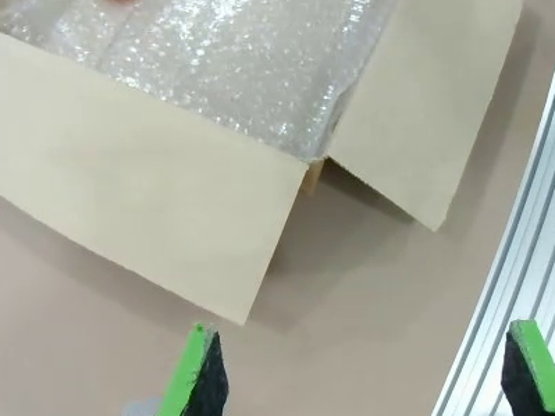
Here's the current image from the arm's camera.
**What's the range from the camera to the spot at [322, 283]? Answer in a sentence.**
The depth at the spot at [322, 283] is 15 inches.

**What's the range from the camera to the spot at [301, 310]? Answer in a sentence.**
The depth at the spot at [301, 310] is 15 inches.

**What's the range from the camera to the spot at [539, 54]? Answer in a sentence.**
The depth at the spot at [539, 54] is 16 inches.

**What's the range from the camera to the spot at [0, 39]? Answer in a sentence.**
The depth at the spot at [0, 39] is 13 inches.

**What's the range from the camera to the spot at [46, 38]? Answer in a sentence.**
The depth at the spot at [46, 38] is 17 inches.

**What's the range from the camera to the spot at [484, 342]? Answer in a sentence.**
The depth at the spot at [484, 342] is 20 inches.

